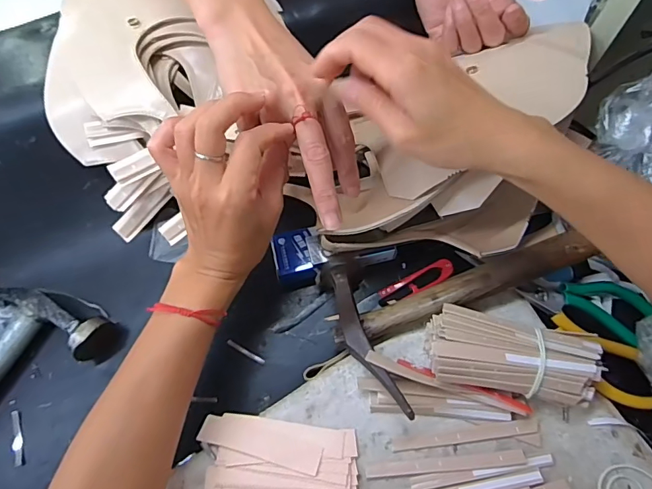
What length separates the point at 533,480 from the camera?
0.312 m

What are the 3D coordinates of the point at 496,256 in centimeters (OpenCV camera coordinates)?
(14.0, 0.9, 36.5)

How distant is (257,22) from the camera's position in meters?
0.334

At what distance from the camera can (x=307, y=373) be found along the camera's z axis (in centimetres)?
35.8

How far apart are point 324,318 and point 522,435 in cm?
17.7

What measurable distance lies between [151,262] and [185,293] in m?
0.116

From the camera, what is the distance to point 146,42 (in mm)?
388

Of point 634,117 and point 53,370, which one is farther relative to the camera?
point 53,370

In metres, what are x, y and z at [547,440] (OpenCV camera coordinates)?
(0.163, 0.144, 0.325)

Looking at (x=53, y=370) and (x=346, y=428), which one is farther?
(x=53, y=370)

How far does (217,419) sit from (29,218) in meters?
0.246

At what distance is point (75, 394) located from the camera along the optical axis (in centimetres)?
38.6

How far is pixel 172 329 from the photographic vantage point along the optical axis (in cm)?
30.2

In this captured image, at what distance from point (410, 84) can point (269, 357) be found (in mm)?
244

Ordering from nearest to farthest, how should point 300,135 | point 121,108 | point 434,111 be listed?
point 434,111, point 300,135, point 121,108

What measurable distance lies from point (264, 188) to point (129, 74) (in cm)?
15.9

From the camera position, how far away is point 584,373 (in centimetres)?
30.3

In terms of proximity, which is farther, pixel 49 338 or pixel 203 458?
pixel 49 338

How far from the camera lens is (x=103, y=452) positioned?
26.1cm

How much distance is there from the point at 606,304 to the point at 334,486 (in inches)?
10.94

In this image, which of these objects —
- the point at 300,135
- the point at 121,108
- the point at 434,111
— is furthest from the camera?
the point at 121,108

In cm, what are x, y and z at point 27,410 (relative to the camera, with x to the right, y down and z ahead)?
(-23.4, 13.1, 37.6)

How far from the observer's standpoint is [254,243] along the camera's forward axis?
1.064 feet
